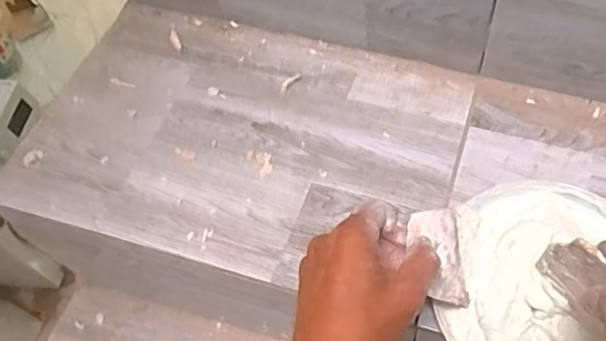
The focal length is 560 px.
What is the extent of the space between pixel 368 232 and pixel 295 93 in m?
0.256

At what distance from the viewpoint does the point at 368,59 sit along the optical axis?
22.58 inches

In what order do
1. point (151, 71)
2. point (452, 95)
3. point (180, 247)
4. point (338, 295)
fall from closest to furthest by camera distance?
point (338, 295)
point (180, 247)
point (452, 95)
point (151, 71)

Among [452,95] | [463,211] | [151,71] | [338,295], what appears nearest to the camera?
[338,295]

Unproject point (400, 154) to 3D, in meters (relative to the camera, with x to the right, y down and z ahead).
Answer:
(0.091, -0.015, 0.511)

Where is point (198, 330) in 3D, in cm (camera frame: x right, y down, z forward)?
(-11.5, 18.1, 64.9)

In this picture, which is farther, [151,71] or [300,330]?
[151,71]

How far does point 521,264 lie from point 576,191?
9.0cm

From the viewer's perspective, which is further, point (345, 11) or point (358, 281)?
point (345, 11)

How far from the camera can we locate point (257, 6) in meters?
0.591

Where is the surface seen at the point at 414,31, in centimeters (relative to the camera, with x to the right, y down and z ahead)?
(10.9, -13.6, 53.5)

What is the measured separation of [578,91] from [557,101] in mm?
22

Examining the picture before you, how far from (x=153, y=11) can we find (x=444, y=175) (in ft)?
1.235

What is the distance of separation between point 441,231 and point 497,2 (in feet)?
0.692

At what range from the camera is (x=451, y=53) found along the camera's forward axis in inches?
21.29

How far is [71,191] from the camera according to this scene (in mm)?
526

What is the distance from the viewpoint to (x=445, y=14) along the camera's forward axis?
19.62 inches

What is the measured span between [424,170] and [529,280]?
140mm

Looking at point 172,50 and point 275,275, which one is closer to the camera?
point 275,275

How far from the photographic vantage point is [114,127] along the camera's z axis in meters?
0.563

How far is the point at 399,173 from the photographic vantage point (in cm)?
49.9

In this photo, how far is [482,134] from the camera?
50.9 cm

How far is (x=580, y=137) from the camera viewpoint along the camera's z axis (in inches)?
19.46
